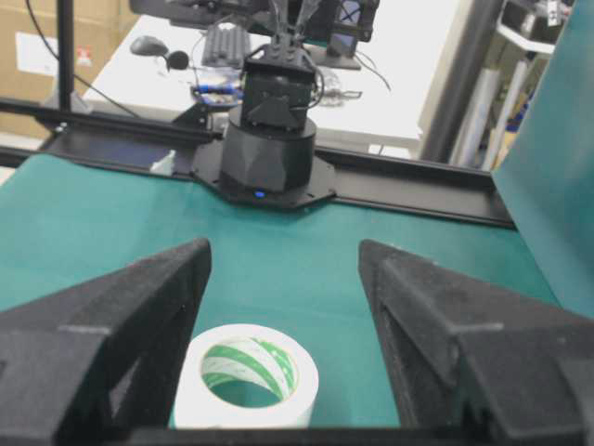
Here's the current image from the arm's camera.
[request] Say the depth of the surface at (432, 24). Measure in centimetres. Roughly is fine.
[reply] 288 cm
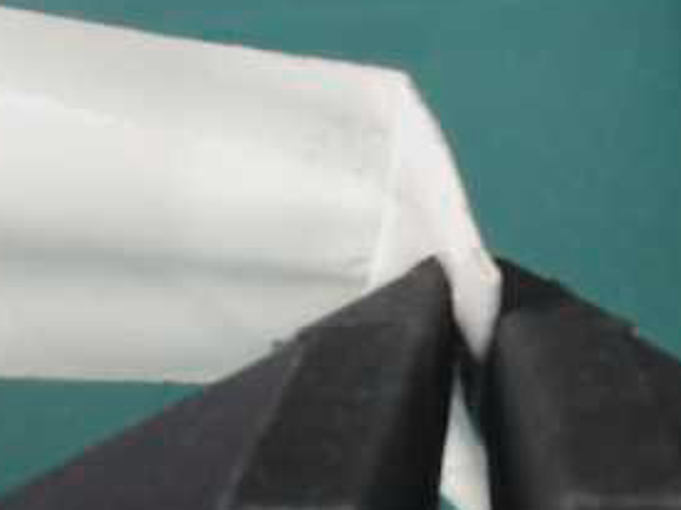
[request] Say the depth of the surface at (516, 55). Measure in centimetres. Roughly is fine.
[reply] 37 cm
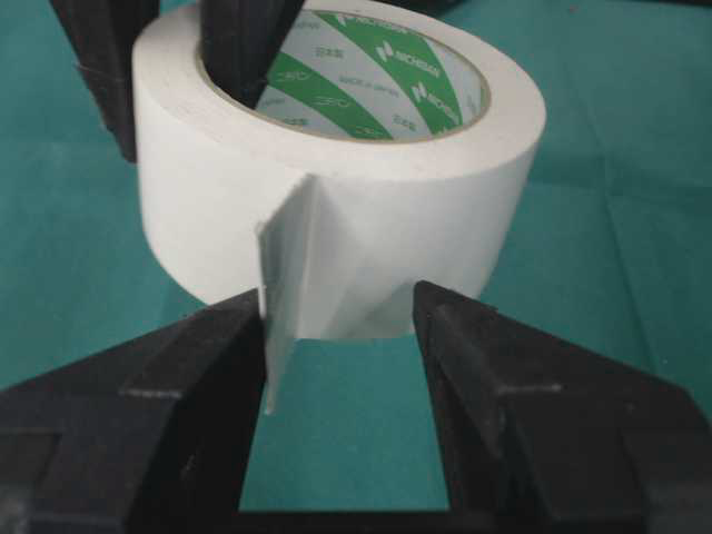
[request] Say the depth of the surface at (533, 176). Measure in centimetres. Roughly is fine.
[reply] 43 cm
